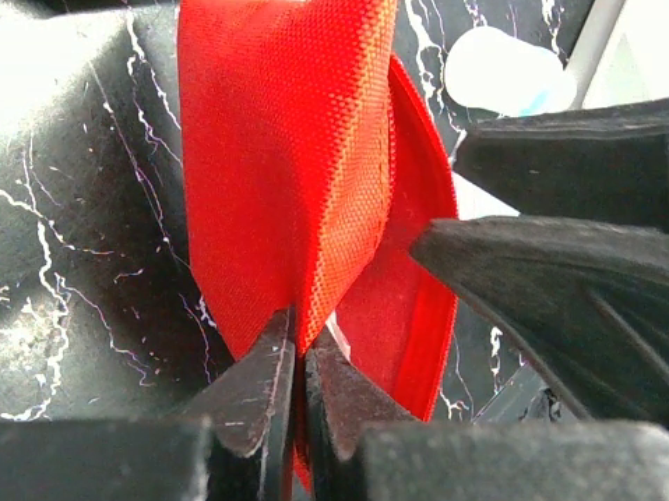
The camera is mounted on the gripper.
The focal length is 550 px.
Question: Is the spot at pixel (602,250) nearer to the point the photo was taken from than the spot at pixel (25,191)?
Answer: yep

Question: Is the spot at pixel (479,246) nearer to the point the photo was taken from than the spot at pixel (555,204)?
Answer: yep

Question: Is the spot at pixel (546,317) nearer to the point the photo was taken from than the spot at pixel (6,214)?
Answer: yep

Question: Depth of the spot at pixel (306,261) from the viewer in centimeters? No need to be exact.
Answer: 12 cm

